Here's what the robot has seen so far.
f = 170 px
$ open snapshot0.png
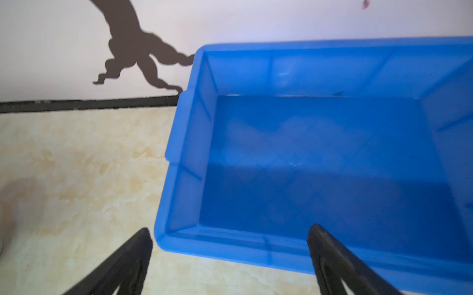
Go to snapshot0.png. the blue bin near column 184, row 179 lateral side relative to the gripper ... left
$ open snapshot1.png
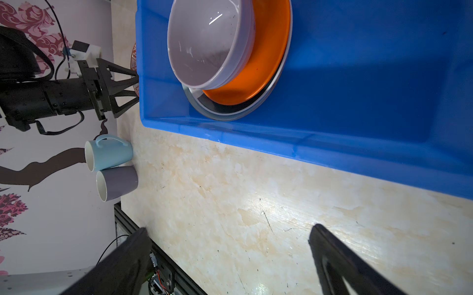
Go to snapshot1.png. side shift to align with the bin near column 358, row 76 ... 14 centimeters right
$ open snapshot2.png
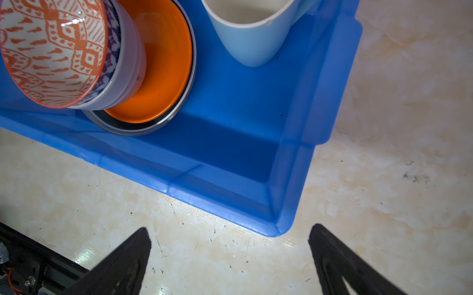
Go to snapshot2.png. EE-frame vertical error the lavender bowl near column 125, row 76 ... 7 centimeters up
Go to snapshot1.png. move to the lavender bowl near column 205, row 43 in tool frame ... 3 centimeters left, 10 centimeters up and 19 centimeters forward
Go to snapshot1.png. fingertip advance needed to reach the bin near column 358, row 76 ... 12 centimeters
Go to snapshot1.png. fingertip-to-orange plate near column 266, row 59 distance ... 18 centimeters
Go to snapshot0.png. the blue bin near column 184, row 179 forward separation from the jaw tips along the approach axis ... 9 centimeters
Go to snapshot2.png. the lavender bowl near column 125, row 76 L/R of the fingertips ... left
